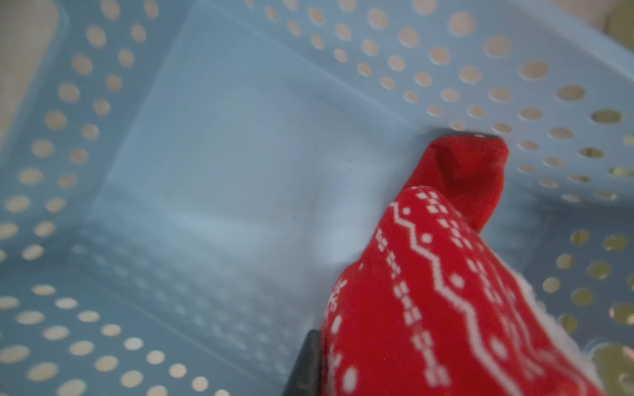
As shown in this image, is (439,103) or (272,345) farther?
(272,345)

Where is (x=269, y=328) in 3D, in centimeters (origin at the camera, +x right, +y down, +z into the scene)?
(-3.1, 8.1, 14.8)

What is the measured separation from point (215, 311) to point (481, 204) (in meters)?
0.170

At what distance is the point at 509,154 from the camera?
118 mm

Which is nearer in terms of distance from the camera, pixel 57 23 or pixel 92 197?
pixel 57 23

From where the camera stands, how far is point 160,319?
5.96 inches

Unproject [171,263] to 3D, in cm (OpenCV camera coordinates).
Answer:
(-9.5, 4.0, 15.2)

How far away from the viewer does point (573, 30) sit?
0.209 feet

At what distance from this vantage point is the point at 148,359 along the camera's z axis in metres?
0.131

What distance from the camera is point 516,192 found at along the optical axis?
137 millimetres

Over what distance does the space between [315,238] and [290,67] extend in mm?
103

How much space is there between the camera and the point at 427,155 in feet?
0.431

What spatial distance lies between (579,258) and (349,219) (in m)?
0.126

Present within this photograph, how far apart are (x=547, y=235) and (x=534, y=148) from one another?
0.228ft

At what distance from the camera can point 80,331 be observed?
128mm

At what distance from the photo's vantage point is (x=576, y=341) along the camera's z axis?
0.100 m

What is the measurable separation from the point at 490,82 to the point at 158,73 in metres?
0.180

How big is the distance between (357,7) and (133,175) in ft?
0.515

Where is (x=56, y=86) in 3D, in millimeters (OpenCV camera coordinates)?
(-119, -48, 112)

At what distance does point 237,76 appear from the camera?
0.149 meters

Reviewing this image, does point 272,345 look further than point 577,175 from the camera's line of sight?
Yes
